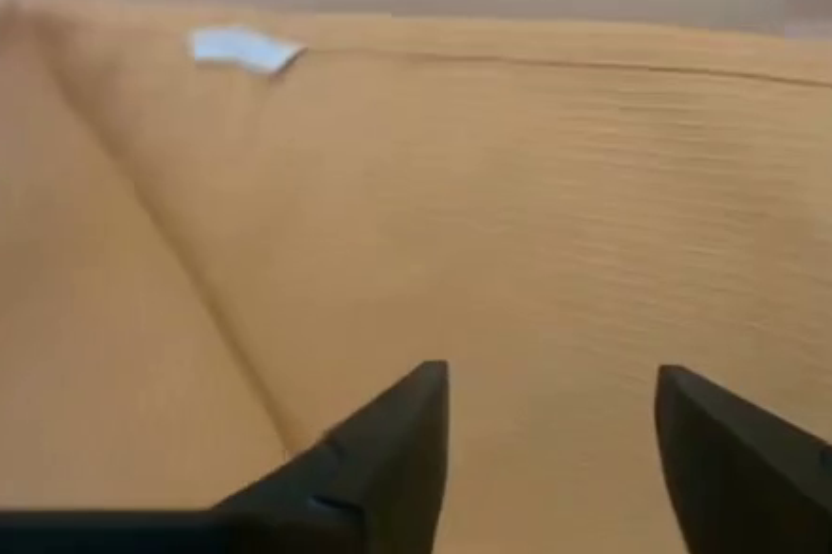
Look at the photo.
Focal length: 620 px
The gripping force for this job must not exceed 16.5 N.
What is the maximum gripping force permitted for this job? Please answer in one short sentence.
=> The maximum permitted gripping force is 16.5 N.
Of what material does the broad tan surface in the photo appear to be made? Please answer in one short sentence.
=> The broad tan surface appears to be made of cardboard.
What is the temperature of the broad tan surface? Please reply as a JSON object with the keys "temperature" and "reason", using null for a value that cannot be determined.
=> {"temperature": null, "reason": "The temperature of the surface cannot be determined from a photo."}
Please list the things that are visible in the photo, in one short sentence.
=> A creased cardboard surface, a small pale piece resembling a tag, and two dark gripper fingers are visible.
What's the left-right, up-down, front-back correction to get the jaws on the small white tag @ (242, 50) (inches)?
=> 4.5 inches to the left, 2.2 inches up and 6.6 inches forward
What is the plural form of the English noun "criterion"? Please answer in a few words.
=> The plural is "criteria".
